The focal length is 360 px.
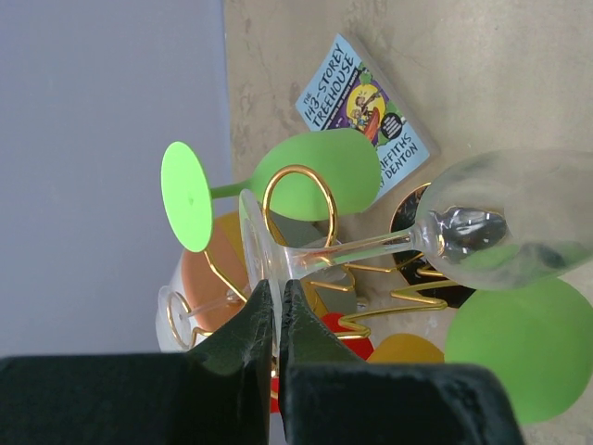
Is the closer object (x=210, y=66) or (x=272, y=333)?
(x=272, y=333)

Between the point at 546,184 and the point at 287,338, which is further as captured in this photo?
the point at 546,184

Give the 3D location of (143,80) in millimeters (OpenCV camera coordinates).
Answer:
(-269, -248, 609)

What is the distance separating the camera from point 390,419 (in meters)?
0.03

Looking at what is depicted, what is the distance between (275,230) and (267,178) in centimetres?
23.5

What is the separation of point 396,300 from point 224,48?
545mm

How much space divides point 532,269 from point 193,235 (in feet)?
0.65

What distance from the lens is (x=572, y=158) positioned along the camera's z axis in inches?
6.62

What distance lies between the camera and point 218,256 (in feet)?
1.44

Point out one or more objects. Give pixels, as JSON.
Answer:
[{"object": "gold wine glass rack", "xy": [297, 170]}, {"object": "clear wine glass", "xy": [500, 222]}]

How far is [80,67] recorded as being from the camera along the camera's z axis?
545 mm

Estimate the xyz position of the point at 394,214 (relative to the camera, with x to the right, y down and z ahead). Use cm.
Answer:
(12.1, -1.4, 46.8)

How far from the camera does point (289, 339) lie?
0.277ft

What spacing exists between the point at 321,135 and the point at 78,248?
491 millimetres

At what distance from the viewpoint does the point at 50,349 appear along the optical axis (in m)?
0.59

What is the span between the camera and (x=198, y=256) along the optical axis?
42.8cm

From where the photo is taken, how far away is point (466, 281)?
16.4cm

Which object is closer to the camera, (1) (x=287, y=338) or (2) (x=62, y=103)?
(1) (x=287, y=338)
